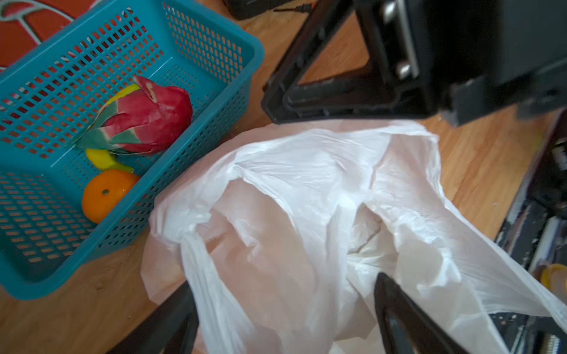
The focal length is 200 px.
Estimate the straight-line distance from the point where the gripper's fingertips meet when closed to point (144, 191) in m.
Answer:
0.189

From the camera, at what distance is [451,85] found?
0.072 meters

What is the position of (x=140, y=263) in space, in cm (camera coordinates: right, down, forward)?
(-20.7, 12.2, 27.8)

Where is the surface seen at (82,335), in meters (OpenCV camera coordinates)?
(-0.261, 0.195, 0.252)

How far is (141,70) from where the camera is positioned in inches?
14.16

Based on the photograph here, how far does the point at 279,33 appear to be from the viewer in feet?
1.376

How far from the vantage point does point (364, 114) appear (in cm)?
9.9

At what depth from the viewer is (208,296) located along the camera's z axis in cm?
12.0

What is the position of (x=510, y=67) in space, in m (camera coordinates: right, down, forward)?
(0.069, -0.030, 0.061)

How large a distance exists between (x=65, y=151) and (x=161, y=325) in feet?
1.380

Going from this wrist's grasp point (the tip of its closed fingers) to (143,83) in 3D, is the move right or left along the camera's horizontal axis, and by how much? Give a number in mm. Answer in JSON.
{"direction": "left", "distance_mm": 177}

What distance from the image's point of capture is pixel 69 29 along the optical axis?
27.5 cm

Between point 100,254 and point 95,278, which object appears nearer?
point 100,254

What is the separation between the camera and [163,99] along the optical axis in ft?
0.869

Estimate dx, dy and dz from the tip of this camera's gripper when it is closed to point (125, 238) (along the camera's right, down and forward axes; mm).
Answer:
(-205, 31, 158)

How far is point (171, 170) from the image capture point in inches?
9.41

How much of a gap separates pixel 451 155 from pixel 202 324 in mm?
397

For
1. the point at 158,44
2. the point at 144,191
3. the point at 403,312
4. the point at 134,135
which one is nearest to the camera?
the point at 403,312

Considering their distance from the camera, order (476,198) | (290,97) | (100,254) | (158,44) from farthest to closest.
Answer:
(158,44) → (476,198) → (100,254) → (290,97)

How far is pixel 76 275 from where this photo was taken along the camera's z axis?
274 mm

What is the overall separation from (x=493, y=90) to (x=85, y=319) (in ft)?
1.428

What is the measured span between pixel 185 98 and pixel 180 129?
43mm

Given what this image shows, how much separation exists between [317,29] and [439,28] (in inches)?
1.68

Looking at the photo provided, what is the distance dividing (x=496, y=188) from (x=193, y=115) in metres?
0.506

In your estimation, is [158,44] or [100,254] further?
[158,44]

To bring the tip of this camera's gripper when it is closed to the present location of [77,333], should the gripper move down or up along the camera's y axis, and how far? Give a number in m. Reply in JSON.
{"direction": "down", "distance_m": 0.143}

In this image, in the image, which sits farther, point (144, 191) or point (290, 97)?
point (144, 191)
